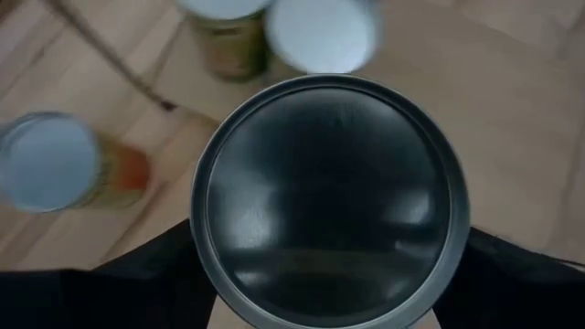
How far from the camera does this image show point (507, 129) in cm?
30.2

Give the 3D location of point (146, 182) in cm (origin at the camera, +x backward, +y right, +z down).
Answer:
(-28.9, -14.5, 1.5)

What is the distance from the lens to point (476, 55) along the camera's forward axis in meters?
0.304

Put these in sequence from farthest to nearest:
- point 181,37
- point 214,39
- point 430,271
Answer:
point 181,37
point 214,39
point 430,271

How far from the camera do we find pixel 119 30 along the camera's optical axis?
0.986ft

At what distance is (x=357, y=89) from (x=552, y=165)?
0.341 m

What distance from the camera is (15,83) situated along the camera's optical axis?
283mm

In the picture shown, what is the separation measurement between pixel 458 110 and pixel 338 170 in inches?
10.88

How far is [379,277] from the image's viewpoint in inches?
2.73

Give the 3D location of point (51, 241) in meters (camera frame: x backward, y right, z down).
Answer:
(-0.275, -0.228, 0.070)

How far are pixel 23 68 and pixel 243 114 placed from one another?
1.107ft

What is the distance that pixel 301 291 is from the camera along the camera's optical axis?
0.070 meters

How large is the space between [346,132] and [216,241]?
4.3 centimetres

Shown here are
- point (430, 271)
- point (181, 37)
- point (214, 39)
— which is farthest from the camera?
point (181, 37)

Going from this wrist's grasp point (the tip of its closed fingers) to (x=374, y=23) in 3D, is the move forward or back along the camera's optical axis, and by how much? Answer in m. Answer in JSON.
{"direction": "forward", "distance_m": 0.074}

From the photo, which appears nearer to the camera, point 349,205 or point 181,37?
point 349,205

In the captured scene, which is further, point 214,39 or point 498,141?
point 498,141

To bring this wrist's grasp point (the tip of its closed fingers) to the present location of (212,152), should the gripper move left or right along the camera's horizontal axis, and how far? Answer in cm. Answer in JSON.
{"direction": "left", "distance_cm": 3.1}

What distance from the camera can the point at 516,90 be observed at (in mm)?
306

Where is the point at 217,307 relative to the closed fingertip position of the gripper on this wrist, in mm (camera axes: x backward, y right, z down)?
(-177, -86, 118)

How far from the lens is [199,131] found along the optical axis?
0.302m

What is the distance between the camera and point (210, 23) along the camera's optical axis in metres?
0.176

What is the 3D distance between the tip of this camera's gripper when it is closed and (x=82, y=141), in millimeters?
183

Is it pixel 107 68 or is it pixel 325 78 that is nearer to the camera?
pixel 325 78

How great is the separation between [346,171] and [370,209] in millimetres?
11

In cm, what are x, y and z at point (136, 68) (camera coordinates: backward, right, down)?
(-29.9, -16.1, -10.1)

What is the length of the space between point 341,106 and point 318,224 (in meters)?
0.030
